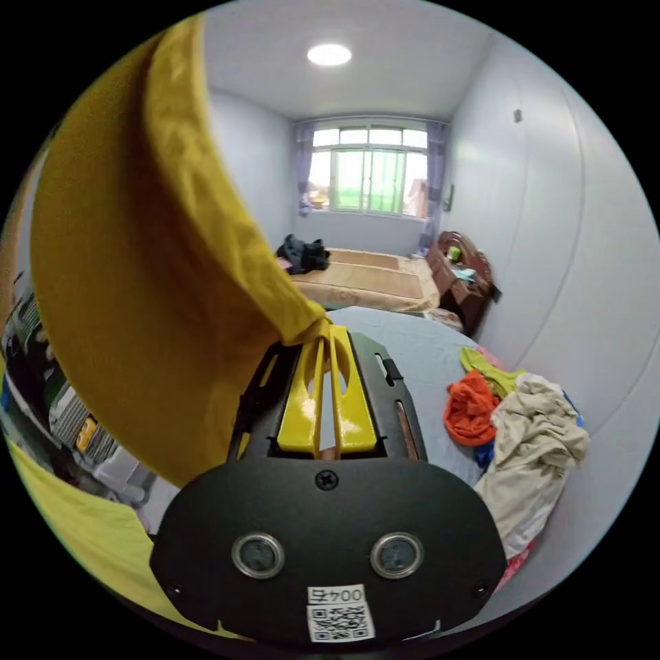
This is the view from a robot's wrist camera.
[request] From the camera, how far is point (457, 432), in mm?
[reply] ~401 millimetres
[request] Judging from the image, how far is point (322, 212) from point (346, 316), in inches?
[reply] ~125.1 inches
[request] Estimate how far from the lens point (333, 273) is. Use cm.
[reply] ~205.1 centimetres
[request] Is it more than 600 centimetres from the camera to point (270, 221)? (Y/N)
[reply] N
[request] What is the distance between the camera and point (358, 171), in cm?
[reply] ~265.1 centimetres
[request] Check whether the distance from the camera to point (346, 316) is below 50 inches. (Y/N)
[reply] Y
